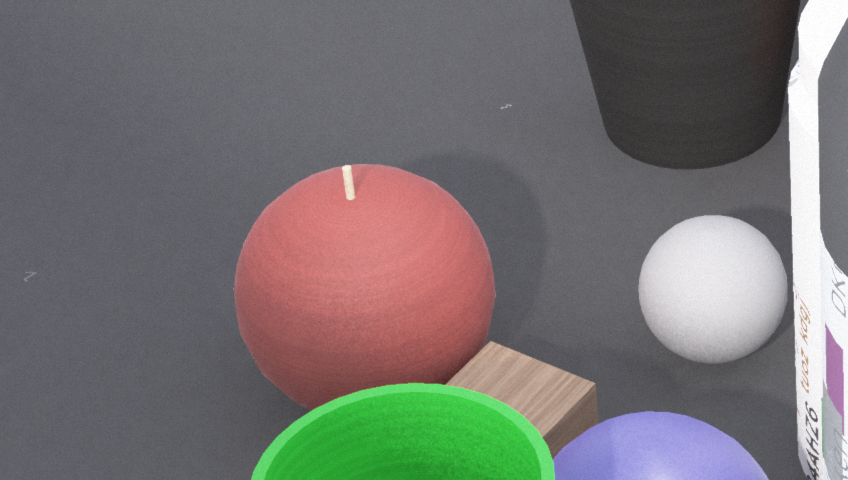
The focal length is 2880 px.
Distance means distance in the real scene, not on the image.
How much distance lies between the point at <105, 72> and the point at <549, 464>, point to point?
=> 371 mm.
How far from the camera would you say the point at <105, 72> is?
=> 987 mm.
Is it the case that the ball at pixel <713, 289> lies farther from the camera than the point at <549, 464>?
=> Yes.
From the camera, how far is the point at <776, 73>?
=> 897 mm.
